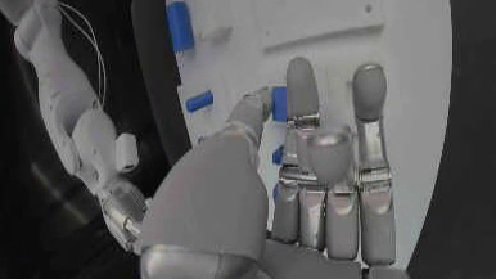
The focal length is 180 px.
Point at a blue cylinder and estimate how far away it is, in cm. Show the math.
Position in the image: (179, 19)
Edges: (176, 3), (184, 50)
Apparent span = √((184 - 176)² + (50 - 3)²) = 48 px
Real span ≈ 6.0 cm
Distance = focal length × real span / apparent span = 180 × 6.0 / 48 = 22.5 cm
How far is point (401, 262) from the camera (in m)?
0.150
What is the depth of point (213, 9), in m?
0.167
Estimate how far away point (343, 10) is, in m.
0.109
